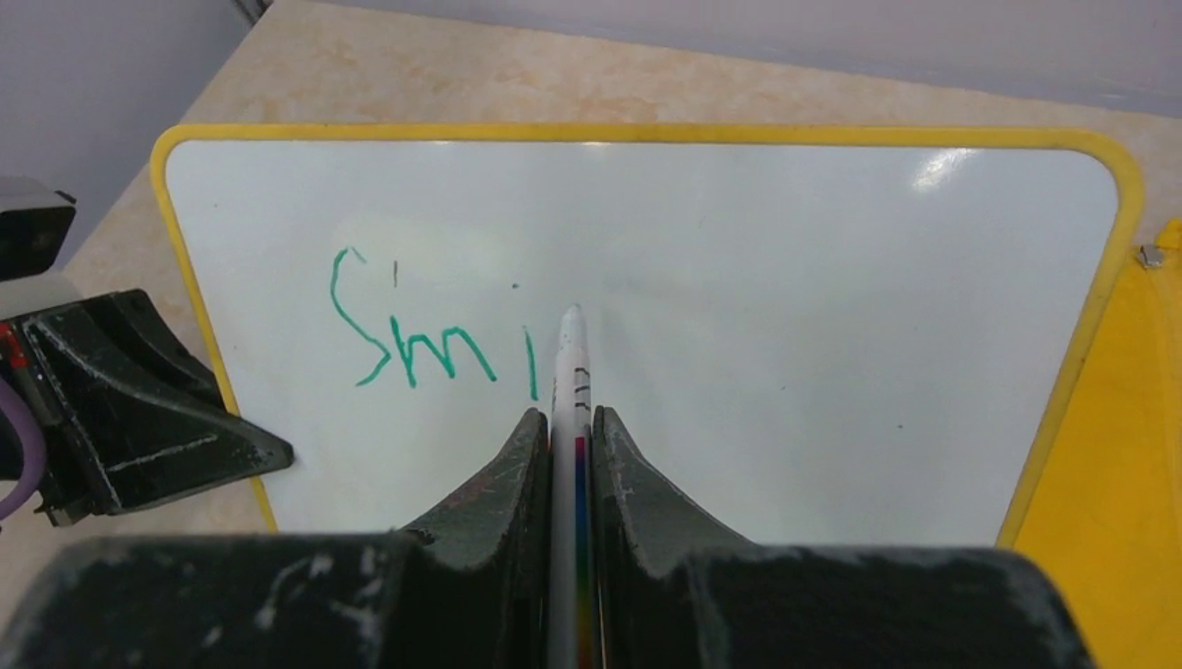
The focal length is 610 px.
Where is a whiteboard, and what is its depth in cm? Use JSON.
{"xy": [831, 289], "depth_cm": 20.5}
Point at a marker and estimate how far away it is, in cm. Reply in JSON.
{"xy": [572, 641], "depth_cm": 9.2}
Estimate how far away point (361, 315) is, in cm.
25.5
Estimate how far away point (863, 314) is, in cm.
20.7
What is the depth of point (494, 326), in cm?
24.4
